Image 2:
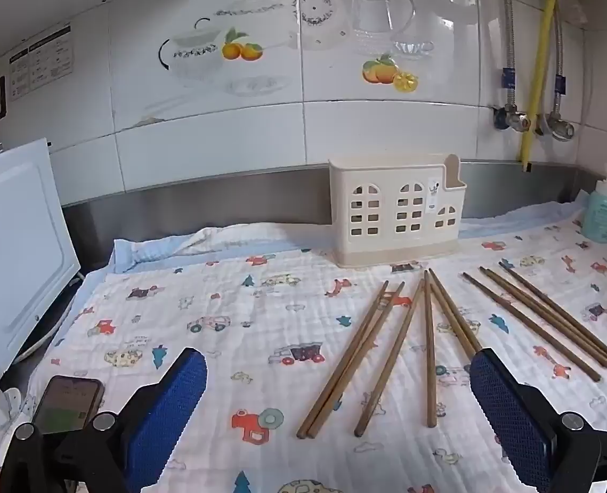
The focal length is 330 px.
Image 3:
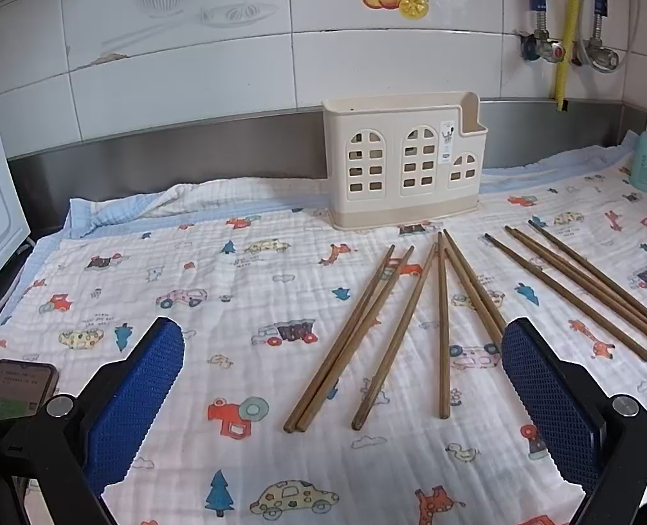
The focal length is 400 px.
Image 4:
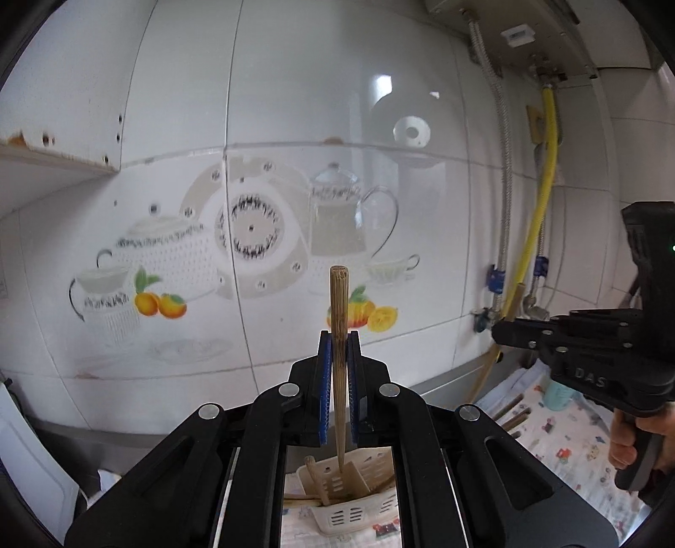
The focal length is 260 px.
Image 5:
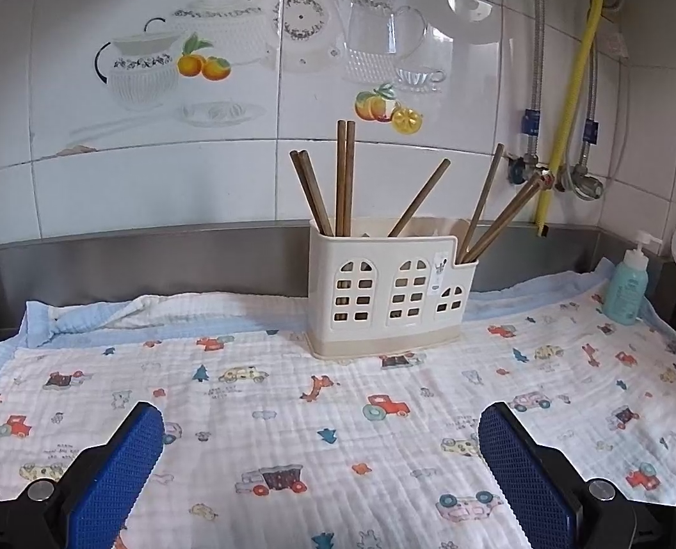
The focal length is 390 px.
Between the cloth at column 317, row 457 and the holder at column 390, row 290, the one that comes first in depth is the cloth.
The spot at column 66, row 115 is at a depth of three hundred seventy-five millimetres.
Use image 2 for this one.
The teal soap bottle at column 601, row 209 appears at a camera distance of four hundred thirty-three millimetres.
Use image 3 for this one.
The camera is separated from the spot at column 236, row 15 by four hundred thirty-seven millimetres.
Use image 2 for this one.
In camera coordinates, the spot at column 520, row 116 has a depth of four hundred fifty-eight millimetres.
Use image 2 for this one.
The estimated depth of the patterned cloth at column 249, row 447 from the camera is two hundred seventeen millimetres.
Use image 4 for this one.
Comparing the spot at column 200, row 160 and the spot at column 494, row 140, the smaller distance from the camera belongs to the spot at column 200, row 160.
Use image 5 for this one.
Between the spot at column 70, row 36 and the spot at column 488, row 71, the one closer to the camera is the spot at column 70, row 36.
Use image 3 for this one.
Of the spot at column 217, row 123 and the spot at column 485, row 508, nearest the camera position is the spot at column 485, row 508.
